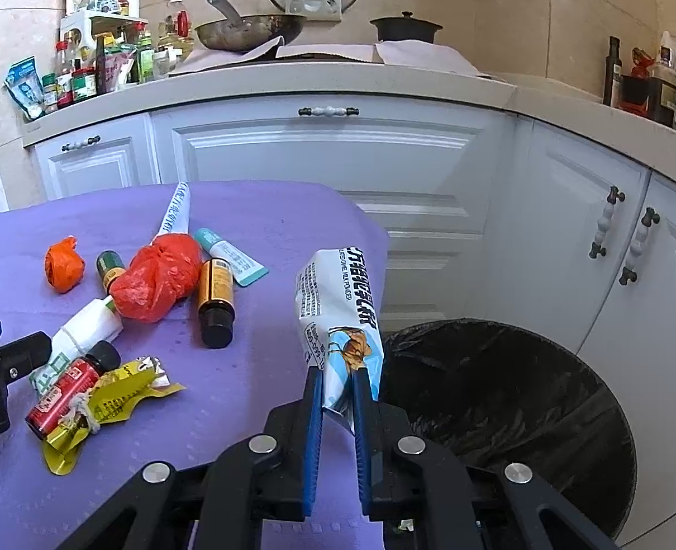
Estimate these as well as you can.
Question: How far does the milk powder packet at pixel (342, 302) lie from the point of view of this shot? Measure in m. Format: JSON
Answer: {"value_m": 0.146}

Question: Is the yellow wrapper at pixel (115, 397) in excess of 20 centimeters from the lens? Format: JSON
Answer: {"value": false}

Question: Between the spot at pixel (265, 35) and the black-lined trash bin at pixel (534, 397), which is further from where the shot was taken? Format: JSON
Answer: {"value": "spot at pixel (265, 35)"}

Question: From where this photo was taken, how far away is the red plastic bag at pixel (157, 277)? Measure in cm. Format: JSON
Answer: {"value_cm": 17.4}

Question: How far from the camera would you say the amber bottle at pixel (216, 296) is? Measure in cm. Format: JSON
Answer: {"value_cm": 19.8}

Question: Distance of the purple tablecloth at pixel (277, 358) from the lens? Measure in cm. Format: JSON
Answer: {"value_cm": 18.2}

